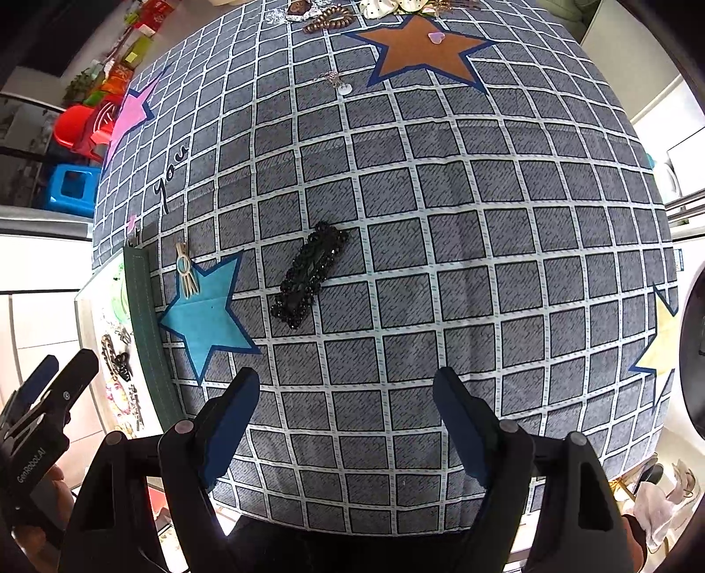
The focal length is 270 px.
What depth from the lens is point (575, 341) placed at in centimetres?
15.0

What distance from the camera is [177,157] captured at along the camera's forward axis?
233 millimetres

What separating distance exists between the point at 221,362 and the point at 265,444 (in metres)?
0.084

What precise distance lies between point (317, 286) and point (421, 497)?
19.4 centimetres

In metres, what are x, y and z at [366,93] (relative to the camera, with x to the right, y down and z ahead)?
(0.018, -0.177, 0.181)

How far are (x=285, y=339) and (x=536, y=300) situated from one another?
0.623 feet

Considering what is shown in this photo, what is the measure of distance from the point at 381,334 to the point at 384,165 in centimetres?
12.2

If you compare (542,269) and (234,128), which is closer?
(542,269)

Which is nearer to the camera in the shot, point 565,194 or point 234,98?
point 565,194

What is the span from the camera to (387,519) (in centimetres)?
18.4

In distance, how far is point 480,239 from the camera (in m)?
0.166

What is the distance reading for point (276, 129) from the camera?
201 mm

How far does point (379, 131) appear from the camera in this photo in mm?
180

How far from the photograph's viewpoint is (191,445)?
64 mm

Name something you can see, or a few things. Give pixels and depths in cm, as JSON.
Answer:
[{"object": "black beaded hair clip", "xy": [310, 275], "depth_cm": 19.0}, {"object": "cream hair clip", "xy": [186, 268], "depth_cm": 22.5}, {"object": "small pendant", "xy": [339, 83], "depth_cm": 18.5}]

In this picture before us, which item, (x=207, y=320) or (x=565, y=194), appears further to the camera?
(x=207, y=320)

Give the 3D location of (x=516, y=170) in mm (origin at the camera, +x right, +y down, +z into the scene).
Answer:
(129, -98, 157)

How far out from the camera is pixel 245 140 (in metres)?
0.208
